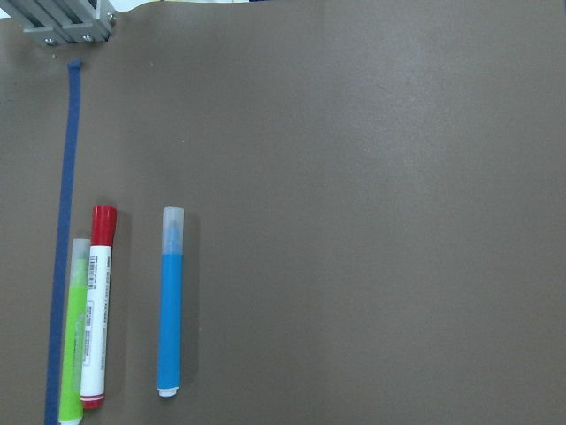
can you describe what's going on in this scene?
three markers are lying on a plain brownish-grey surface, over on the left side. a strip of blue tape or a blue line runs along the left, and a grey metal piece sits in the top left corner. the rest of the surface is empty.
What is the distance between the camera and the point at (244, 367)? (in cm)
About 29.2 centimetres.
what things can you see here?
a green marker, a white marker with a red cap, a blue marker, a blue strip and a grey metal piece.
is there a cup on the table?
no, there's no cup
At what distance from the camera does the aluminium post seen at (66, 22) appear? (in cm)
About 32.2 centimetres.
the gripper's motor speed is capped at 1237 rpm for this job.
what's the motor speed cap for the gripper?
1237 rpm
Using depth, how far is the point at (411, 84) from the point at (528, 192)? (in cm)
About 11.7 centimetres.
